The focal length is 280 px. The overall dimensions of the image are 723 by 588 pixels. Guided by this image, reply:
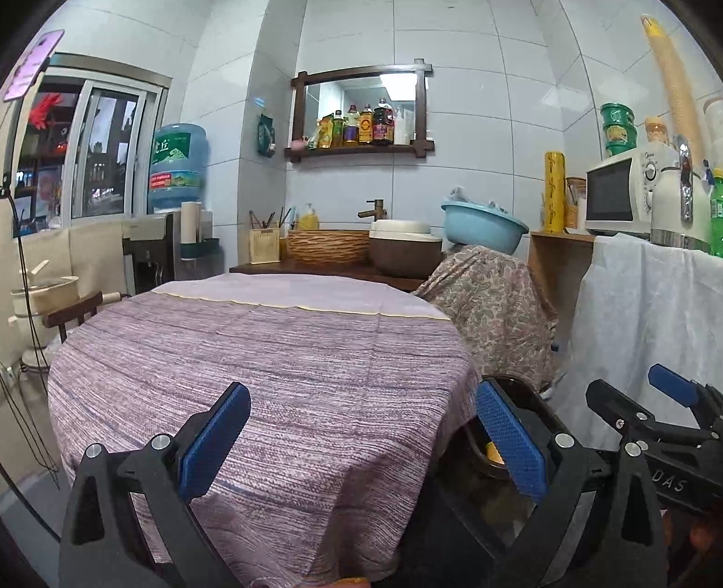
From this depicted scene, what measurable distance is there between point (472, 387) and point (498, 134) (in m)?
1.269

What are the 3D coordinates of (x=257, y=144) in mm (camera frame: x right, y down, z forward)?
(-487, -703, 1134)

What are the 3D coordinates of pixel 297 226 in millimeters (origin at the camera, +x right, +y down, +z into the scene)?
(-325, -343, 1389)

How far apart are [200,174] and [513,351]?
4.879 feet

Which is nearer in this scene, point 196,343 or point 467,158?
point 196,343

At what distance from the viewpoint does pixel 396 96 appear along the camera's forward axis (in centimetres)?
118.1

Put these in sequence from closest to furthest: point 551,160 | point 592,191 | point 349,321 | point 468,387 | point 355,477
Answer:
point 355,477
point 468,387
point 349,321
point 592,191
point 551,160

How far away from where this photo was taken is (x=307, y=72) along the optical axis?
123.6 cm

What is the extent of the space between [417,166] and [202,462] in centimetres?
138.9

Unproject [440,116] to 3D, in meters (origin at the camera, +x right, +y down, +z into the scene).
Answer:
(0.383, -0.873, 1.150)

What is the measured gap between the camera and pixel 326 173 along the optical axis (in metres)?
1.369

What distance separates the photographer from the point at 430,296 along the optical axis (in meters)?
0.889

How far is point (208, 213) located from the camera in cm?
111.9

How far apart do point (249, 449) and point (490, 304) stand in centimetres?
82.3

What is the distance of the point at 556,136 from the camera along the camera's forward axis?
3.266 feet

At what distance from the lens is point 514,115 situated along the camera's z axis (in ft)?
3.398

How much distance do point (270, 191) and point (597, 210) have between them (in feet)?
4.635

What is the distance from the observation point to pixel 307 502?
0.526 ft

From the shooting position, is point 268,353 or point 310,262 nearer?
point 268,353

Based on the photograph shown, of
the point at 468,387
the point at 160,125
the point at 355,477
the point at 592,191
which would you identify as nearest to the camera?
the point at 355,477

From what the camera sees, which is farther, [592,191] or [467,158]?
[467,158]

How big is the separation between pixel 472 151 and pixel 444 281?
754 mm

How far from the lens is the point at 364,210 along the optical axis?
1.360 m
